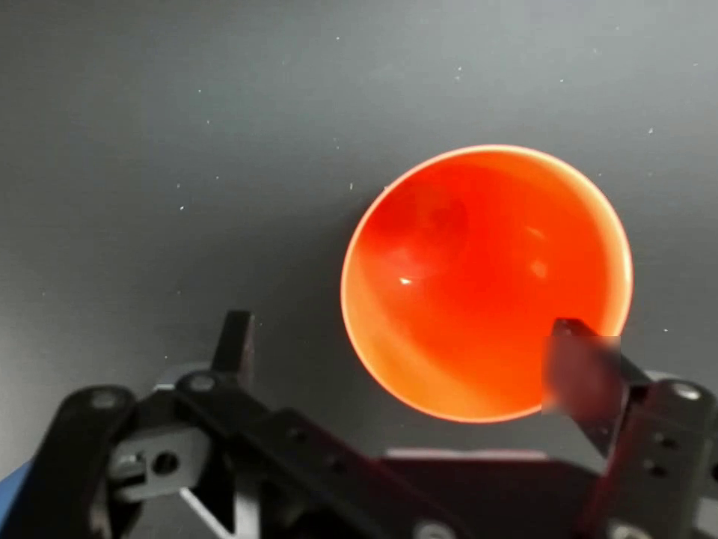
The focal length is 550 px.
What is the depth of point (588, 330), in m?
0.15
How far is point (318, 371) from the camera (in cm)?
34.3
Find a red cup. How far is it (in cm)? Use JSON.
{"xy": [488, 251], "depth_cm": 28.7}
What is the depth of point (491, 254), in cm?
28.1
